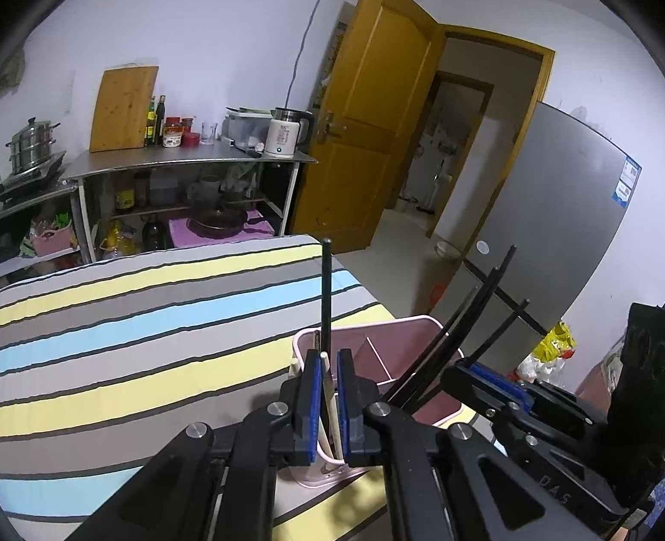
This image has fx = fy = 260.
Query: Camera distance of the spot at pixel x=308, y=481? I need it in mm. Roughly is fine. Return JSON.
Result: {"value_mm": 192}
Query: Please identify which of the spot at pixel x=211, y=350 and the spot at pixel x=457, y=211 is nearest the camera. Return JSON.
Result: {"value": "spot at pixel x=211, y=350"}
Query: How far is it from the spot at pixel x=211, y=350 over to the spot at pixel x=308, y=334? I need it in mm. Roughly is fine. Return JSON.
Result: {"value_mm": 176}
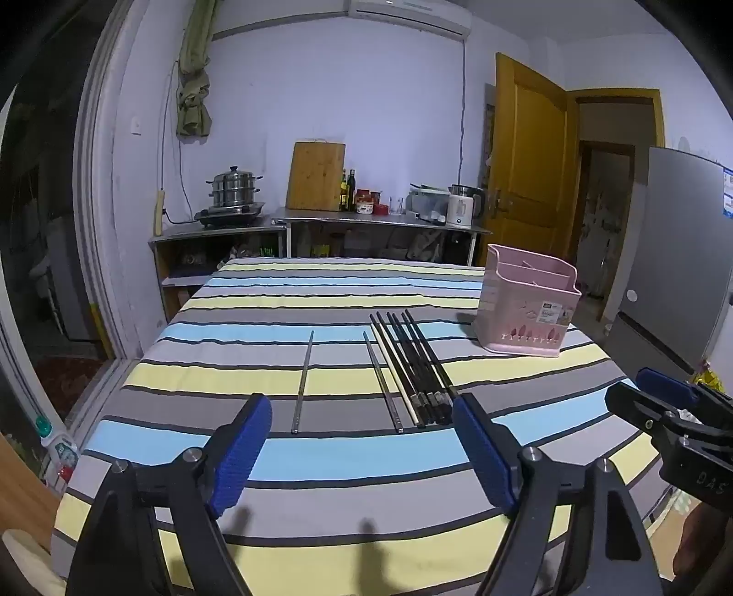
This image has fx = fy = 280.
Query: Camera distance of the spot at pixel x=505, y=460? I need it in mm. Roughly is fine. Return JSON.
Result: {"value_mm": 65}
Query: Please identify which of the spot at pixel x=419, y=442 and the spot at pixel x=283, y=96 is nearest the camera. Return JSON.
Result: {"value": "spot at pixel x=419, y=442"}
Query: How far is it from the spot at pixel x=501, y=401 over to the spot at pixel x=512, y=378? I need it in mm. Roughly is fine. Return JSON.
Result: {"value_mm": 57}
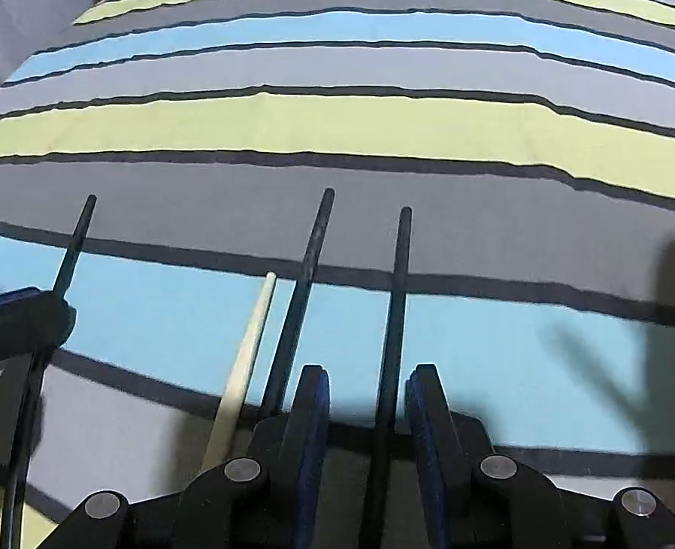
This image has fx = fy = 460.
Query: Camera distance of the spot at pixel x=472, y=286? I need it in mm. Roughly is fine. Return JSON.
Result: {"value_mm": 140}
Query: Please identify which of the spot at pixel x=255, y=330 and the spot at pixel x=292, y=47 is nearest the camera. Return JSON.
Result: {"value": "spot at pixel x=255, y=330"}
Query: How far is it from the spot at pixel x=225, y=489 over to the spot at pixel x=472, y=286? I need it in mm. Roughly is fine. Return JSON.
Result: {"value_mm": 97}
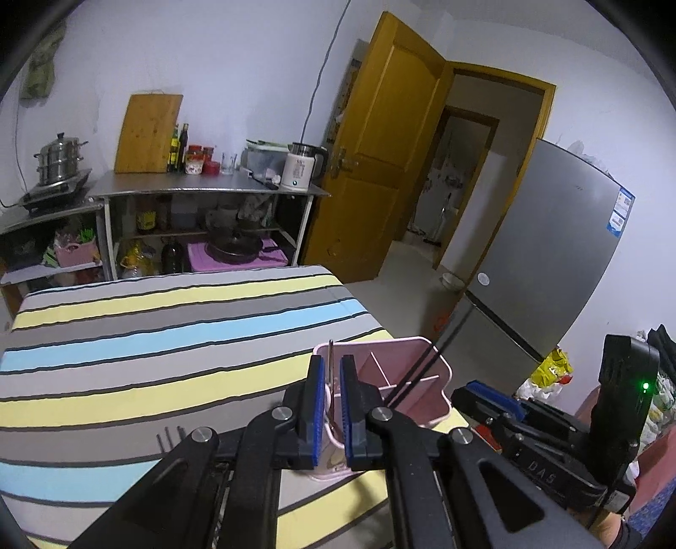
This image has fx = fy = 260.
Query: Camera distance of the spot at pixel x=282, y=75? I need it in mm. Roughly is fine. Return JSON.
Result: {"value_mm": 1104}
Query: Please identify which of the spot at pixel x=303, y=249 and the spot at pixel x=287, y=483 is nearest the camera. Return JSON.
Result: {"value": "spot at pixel x=287, y=483"}
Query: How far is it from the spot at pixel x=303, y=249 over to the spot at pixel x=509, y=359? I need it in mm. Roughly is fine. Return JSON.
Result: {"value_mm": 1328}
